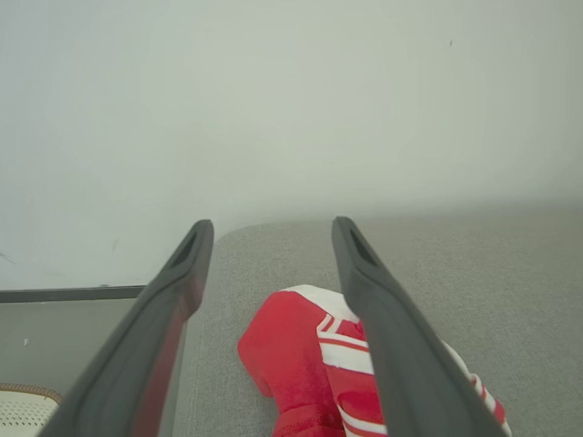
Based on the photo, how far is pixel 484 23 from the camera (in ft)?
1.192

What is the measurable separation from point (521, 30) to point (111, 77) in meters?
0.507

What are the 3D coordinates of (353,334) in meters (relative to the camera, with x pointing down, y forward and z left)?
(0.078, 0.207, -0.042)

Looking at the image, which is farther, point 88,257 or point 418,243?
point 88,257

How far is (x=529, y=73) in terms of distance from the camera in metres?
0.406

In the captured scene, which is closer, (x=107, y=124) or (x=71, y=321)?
(x=107, y=124)

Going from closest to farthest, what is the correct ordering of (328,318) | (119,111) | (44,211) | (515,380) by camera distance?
(328,318), (515,380), (119,111), (44,211)

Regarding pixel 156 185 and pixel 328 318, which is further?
pixel 156 185

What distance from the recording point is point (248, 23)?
13.40 inches

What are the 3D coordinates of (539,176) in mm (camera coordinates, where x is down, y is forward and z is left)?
(-70, 527, -406)

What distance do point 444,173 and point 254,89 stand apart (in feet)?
1.088

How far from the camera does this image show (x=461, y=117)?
44.4 cm

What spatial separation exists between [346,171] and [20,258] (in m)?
0.715

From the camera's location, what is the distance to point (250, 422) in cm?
24.2

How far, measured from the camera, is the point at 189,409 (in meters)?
0.259

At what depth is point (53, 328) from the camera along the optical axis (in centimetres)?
59.0

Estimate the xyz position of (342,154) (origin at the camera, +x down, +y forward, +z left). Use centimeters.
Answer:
(-9.9, 47.5, -7.9)

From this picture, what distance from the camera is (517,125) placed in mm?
457

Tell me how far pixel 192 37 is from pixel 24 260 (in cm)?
62.3

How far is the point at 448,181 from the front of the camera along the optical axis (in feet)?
1.717

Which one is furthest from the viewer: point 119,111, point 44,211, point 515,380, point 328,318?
point 44,211

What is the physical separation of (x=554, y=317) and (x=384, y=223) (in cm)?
21.1

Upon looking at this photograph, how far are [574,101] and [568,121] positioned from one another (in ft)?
0.109
